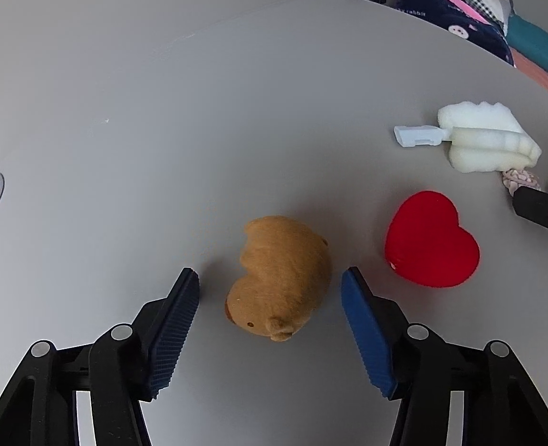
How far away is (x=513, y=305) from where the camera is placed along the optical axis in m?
0.113

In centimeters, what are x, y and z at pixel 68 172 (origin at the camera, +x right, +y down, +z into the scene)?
(-13.9, -3.2, 16.1)

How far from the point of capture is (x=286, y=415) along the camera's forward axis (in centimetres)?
9.6

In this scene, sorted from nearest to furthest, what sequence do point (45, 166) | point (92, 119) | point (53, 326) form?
1. point (53, 326)
2. point (45, 166)
3. point (92, 119)

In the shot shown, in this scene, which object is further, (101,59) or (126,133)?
(101,59)

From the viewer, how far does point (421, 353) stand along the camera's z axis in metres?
0.065

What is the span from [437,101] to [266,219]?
19.6 centimetres

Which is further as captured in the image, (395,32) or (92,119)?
(395,32)

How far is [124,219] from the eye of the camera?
0.142m

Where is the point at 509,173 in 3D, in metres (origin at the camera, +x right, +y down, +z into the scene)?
(0.160, -0.031, 0.150)

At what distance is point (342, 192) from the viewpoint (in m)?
0.151

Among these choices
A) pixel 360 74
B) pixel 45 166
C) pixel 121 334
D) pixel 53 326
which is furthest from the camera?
pixel 360 74

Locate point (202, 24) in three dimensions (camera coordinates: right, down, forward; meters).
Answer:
(-0.081, -0.223, 0.269)

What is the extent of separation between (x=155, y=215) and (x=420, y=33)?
38.9cm

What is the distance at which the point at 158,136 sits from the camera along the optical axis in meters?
0.176

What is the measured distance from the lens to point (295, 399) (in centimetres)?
9.9

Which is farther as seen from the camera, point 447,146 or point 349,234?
point 447,146

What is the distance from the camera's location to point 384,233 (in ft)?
0.453

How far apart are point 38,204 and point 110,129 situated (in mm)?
76

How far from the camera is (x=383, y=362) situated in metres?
0.069

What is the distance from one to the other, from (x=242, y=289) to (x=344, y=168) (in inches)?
3.73

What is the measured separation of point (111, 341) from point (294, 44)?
285 mm

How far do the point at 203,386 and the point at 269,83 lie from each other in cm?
20.3
